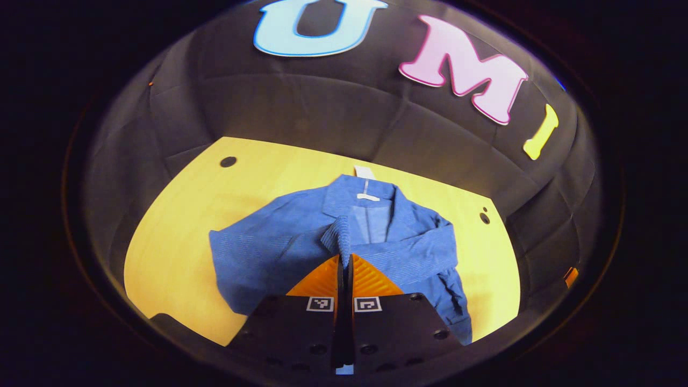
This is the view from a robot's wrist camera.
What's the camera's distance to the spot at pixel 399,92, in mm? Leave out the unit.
341

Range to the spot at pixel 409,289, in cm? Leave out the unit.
24.1

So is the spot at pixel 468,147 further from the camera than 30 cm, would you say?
Yep

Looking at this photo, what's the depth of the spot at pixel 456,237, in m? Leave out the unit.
0.375

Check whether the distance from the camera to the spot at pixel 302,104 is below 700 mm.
Yep

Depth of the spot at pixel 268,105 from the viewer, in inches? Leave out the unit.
15.7

